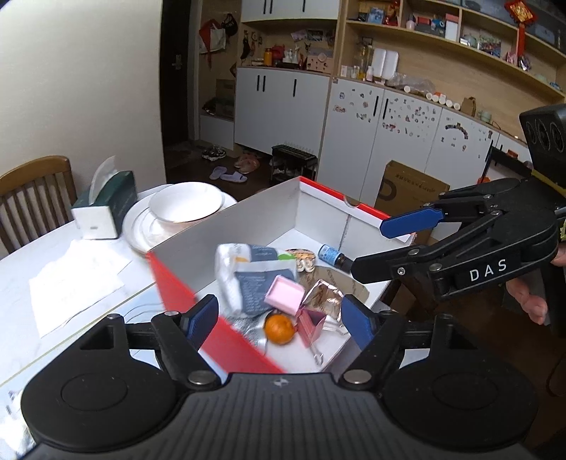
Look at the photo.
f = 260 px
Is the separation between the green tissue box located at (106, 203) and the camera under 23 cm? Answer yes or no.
No
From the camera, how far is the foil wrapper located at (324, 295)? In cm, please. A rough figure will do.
About 33 cm.
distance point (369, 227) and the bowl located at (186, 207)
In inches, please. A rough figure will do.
11 in or so.
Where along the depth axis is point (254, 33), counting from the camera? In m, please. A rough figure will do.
It's roughly 2.01 m from the lens.
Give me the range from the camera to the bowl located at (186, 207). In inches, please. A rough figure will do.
16 in.
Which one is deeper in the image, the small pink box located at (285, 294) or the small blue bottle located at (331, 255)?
The small blue bottle, it's more distant.
